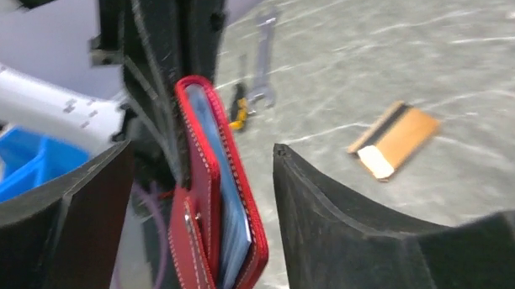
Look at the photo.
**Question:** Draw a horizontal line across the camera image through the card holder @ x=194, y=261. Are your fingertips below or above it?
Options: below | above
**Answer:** above

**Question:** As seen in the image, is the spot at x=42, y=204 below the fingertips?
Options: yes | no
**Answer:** yes

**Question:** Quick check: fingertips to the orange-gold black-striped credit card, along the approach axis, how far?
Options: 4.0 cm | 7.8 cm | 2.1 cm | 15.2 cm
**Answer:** 15.2 cm

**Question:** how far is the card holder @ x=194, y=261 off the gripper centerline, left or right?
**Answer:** 0.3 cm to the left.

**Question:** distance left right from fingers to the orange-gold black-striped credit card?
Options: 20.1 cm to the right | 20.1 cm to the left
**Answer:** 20.1 cm to the right

